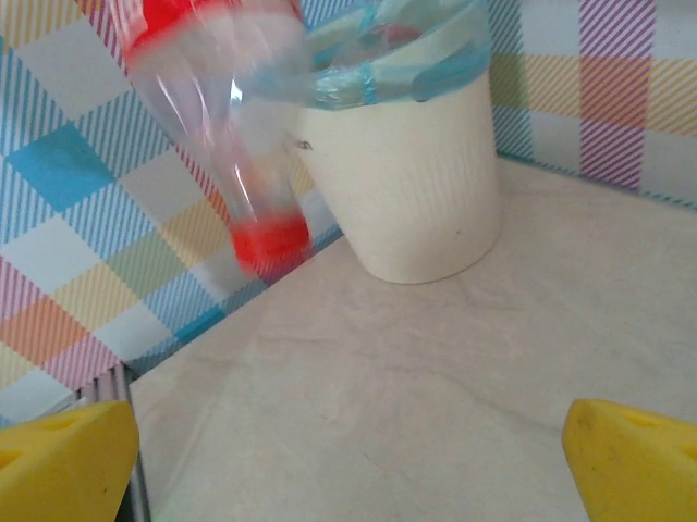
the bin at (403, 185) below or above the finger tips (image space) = above
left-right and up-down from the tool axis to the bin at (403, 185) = 6.2 cm right, 5.8 cm down
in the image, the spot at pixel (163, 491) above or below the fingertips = below
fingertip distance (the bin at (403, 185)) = 39.7 cm
